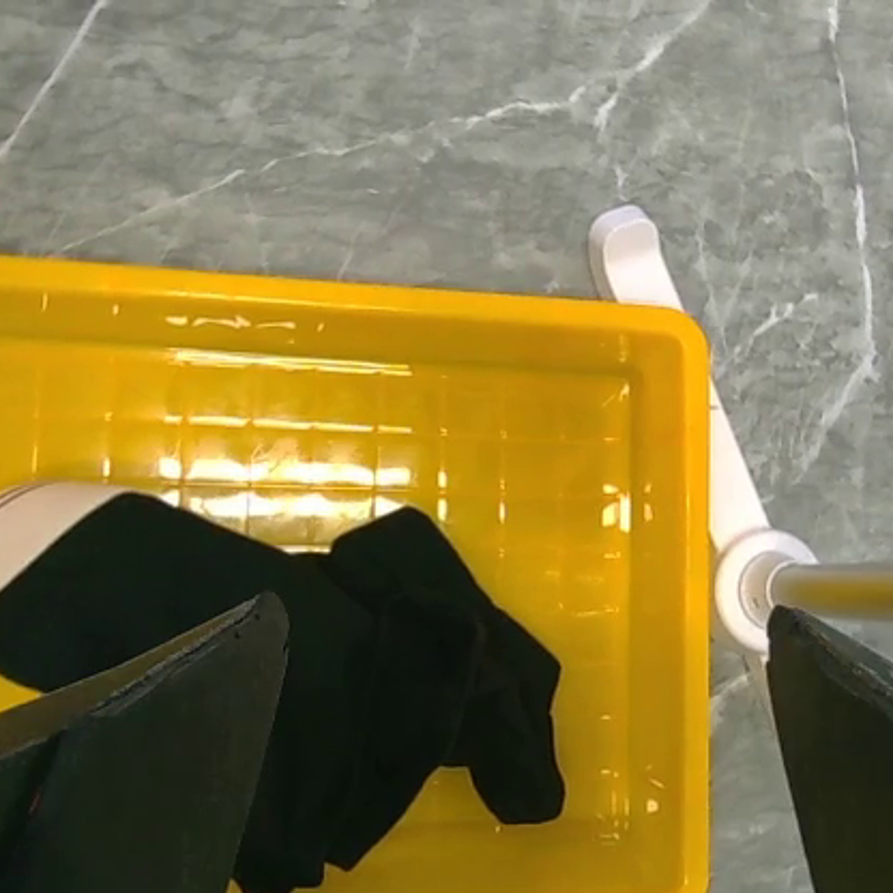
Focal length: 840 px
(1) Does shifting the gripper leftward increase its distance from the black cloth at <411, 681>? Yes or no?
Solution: No.
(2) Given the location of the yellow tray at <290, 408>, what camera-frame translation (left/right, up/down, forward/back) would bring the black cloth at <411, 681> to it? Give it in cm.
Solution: 6.2 to the left, 10.6 up and 6.0 forward
